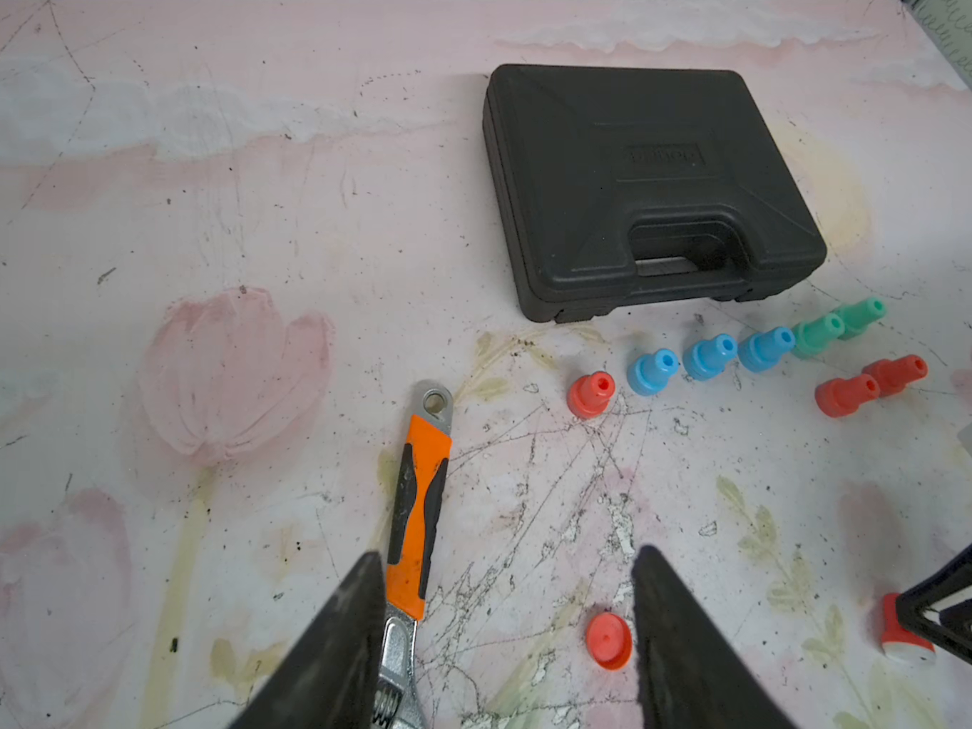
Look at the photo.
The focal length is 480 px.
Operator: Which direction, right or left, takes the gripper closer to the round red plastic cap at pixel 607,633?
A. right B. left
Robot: A
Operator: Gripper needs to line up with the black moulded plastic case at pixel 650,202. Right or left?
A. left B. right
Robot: B
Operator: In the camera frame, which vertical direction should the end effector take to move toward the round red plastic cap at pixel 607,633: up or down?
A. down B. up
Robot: A
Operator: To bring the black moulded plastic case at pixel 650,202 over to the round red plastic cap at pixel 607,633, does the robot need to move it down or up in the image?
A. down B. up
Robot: A
